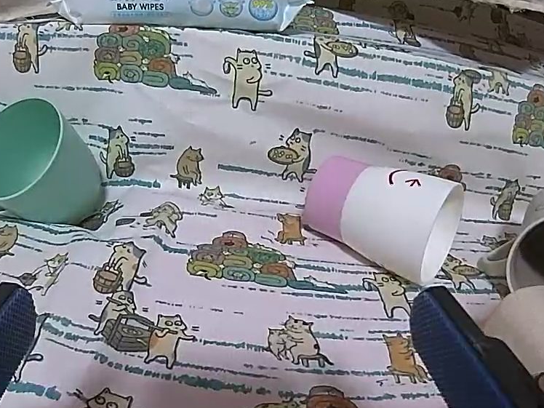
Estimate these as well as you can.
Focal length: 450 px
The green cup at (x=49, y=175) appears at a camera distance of 0.309 m.
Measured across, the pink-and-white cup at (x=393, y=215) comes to 0.066 m.
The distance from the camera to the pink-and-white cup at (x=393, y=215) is 0.284 m.
